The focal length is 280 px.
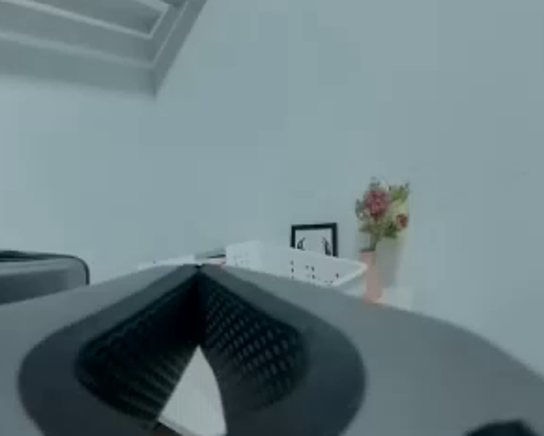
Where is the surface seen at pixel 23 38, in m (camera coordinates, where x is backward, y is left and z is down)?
(-0.556, 0.799, -0.538)

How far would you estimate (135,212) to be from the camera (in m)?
1.02

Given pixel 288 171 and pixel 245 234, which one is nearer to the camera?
pixel 288 171

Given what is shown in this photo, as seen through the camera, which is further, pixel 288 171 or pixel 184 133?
pixel 184 133

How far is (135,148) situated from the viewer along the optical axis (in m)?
0.99

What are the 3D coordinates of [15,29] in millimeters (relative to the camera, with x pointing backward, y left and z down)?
(-526, 817, -562)

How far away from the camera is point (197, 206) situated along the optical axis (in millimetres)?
1032

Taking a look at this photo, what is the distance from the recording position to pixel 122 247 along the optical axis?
99.1cm

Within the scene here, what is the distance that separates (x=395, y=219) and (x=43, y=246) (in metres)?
0.98

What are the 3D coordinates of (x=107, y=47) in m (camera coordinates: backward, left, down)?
(-0.819, 0.620, -0.630)

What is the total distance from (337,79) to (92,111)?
832 mm

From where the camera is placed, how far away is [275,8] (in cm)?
71.7

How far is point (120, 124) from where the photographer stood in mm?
919

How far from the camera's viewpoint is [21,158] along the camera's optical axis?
646mm

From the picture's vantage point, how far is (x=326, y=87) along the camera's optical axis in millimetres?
732

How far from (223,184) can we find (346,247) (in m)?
0.44

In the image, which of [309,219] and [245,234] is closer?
[309,219]

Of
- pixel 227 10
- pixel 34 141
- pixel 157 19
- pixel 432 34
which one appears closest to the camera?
pixel 432 34

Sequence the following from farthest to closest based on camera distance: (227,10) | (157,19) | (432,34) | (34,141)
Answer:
(157,19), (227,10), (34,141), (432,34)

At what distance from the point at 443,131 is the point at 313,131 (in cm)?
33.7

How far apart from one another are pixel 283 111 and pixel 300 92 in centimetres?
7.5

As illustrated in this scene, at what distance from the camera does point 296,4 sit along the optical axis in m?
0.69

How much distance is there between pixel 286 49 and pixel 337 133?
29.3 cm
